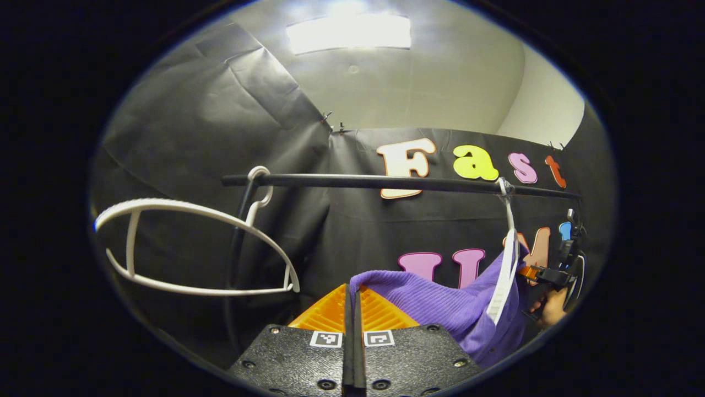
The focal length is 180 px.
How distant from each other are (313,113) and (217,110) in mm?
509

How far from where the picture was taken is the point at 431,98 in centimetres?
134.9

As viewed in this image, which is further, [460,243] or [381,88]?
[381,88]

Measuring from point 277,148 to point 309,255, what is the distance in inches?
15.64

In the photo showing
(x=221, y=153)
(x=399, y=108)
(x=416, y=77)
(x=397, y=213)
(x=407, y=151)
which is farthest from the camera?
(x=399, y=108)

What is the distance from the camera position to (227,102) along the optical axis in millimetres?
265

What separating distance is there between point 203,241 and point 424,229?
2.017ft

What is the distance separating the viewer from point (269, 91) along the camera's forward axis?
40.3cm

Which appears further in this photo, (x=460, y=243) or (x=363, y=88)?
(x=363, y=88)

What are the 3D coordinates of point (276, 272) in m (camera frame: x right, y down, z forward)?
(-0.199, 0.211, 0.400)

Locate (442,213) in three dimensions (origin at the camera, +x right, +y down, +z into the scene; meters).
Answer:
(0.321, 0.047, 0.566)

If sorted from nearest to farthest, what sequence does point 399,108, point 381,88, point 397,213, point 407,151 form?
point 397,213 < point 407,151 < point 381,88 < point 399,108

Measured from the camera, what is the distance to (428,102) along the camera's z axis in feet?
4.564

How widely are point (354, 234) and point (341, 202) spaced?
0.148 meters

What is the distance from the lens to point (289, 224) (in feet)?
1.525

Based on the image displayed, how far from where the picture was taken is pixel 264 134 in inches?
15.88

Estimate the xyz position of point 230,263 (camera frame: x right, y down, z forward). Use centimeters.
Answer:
(-13.0, 7.5, 14.5)

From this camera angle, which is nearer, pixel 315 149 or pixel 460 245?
pixel 460 245

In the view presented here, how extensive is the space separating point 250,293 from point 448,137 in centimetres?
95.8

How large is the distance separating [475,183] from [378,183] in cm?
12.9

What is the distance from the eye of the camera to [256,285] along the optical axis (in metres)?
0.326

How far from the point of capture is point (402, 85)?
129.1 centimetres

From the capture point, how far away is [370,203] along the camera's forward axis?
656 mm
